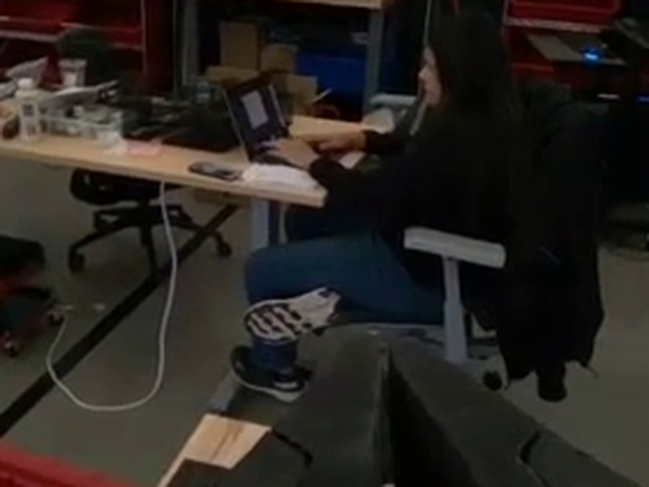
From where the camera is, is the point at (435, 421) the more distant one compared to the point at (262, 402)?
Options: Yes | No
No
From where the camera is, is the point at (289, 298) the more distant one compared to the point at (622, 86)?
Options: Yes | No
No
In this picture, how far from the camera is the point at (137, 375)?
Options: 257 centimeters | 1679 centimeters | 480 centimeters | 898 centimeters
257 centimeters
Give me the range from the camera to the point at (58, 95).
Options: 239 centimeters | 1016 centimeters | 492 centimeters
239 centimeters
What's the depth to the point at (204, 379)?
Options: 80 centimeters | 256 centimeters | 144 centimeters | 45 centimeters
256 centimeters
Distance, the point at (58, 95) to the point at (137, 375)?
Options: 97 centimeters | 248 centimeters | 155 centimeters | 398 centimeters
97 centimeters
